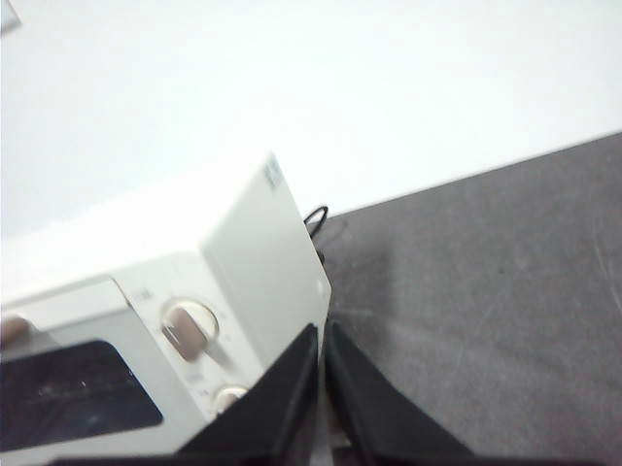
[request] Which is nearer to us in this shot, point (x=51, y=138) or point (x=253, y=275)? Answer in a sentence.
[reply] Looking at point (x=51, y=138) and point (x=253, y=275), the camera sits closer to point (x=253, y=275).
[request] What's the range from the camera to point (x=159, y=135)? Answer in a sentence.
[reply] Relative to the camera, point (x=159, y=135) sits at a depth of 0.747 meters.
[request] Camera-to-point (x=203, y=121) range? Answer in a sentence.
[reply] The image puts point (x=203, y=121) at a depth of 0.728 meters.
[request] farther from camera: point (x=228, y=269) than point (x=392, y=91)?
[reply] No.
